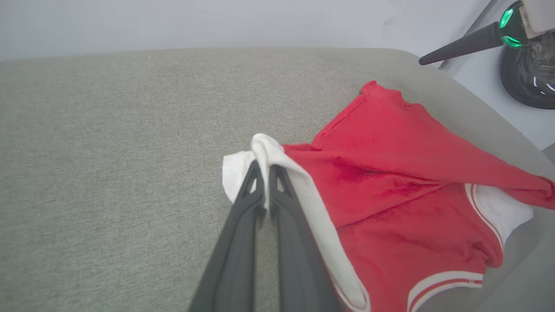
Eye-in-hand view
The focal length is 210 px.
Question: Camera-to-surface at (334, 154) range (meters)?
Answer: Estimated at 0.242 meters.

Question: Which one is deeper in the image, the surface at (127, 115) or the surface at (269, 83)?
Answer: That would be the surface at (269, 83).

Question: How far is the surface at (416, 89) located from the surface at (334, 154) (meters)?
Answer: They're about 0.315 meters apart.

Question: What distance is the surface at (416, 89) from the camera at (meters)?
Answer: Estimated at 0.425 meters.

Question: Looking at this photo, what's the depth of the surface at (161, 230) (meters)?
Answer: It's roughly 0.177 meters from the lens.

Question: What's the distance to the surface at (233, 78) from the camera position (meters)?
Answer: Roughly 0.328 meters.

